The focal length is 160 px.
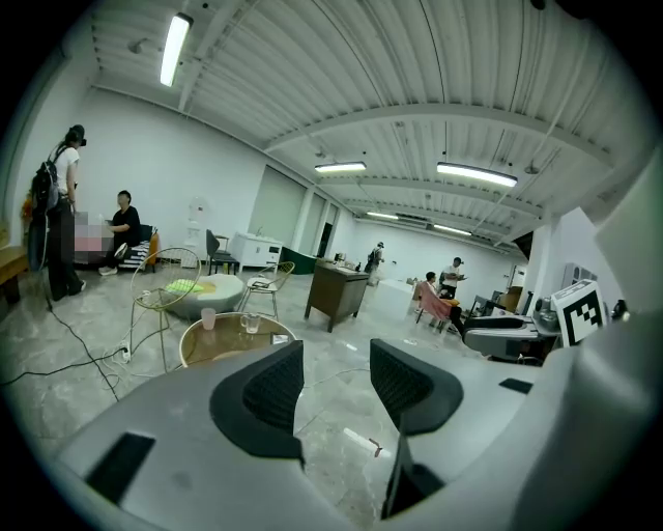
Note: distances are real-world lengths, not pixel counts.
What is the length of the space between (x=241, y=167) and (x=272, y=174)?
0.855m

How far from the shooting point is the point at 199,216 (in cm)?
223.9

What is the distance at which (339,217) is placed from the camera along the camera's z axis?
5035 mm

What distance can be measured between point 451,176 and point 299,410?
372.9 cm

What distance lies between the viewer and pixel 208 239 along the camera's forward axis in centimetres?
193.2

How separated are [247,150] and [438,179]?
3926mm

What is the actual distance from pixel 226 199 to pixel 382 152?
10.109 feet

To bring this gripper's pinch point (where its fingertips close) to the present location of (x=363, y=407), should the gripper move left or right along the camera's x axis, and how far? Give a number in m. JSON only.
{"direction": "right", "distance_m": 0.196}

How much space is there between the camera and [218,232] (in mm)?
2699

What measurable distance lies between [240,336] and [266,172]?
376.9 cm

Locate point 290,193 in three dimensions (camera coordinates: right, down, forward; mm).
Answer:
(-1181, -1980, 3989)

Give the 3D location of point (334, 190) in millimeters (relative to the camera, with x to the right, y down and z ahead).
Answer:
(13, -2442, 4784)

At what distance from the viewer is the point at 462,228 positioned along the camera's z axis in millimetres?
3987

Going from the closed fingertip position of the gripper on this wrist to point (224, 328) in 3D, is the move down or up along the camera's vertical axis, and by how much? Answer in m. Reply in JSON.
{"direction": "down", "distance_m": 0.290}

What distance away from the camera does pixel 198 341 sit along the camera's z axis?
0.562 metres

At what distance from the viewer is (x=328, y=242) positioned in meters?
5.022

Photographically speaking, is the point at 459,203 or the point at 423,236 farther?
the point at 423,236

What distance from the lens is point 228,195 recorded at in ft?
8.661

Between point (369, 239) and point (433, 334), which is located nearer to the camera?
point (433, 334)

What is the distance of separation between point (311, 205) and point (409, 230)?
329.9cm

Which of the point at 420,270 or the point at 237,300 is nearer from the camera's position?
the point at 237,300

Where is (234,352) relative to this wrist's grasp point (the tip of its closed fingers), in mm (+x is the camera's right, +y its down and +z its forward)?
(-468, 349, 492)

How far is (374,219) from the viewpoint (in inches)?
204.74

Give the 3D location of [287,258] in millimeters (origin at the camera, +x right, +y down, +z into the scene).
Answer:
(-1206, -178, 3986)

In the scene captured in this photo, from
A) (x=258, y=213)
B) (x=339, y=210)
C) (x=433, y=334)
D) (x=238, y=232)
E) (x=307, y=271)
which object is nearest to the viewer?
(x=433, y=334)

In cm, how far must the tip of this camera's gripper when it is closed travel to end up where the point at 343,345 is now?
167.7

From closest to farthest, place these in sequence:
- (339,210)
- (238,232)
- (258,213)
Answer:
(238,232), (258,213), (339,210)
